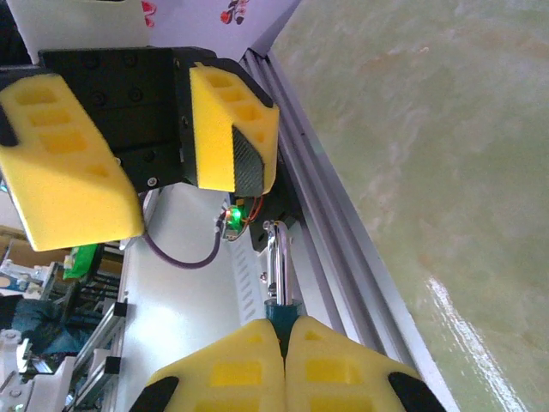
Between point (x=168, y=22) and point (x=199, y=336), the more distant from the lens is point (x=168, y=22).
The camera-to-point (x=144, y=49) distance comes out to 0.15 m.
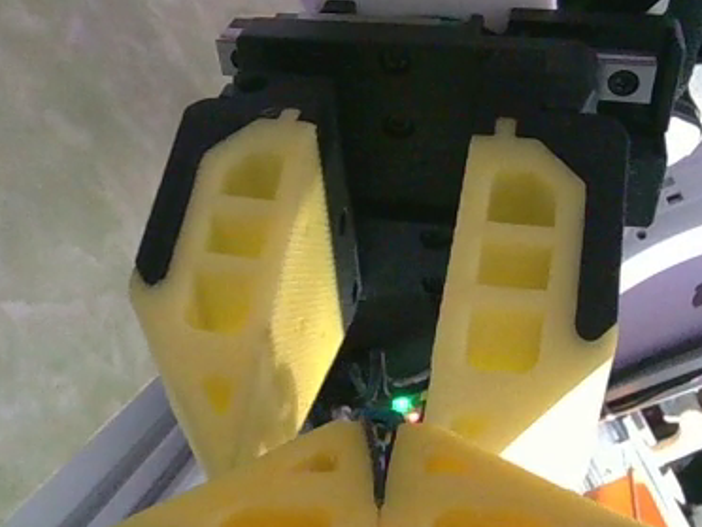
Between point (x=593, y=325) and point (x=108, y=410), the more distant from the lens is point (x=108, y=410).
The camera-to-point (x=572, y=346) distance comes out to 0.11 m.
